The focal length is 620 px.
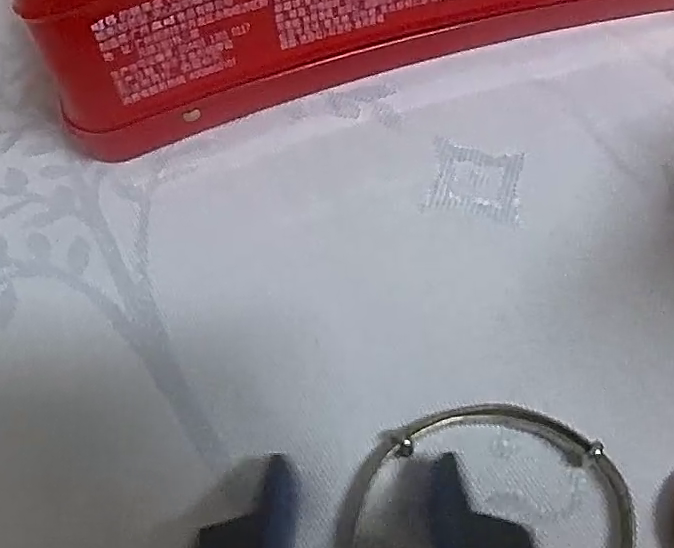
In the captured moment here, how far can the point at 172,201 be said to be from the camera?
0.16 meters

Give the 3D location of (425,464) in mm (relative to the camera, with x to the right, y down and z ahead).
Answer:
(18, 39, 122)

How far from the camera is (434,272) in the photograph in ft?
0.47

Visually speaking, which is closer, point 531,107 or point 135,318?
point 135,318

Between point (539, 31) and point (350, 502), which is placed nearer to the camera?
point (350, 502)

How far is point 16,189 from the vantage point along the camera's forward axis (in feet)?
0.54

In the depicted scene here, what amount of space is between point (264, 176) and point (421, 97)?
2.03 inches

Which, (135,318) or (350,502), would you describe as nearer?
(350,502)

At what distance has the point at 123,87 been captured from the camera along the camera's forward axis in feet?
0.48

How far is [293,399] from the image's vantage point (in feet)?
0.43

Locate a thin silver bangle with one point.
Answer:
[491,412]

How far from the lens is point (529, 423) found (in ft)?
0.41

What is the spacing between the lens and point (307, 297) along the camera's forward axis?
14.2cm

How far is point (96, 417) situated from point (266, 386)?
0.04 metres

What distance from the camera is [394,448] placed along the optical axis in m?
0.12

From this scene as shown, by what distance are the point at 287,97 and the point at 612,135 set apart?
0.312ft

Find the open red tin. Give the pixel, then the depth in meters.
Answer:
[361, 2], 0.153 meters

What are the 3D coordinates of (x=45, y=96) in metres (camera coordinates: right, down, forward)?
(-0.097, -0.061, 0.183)
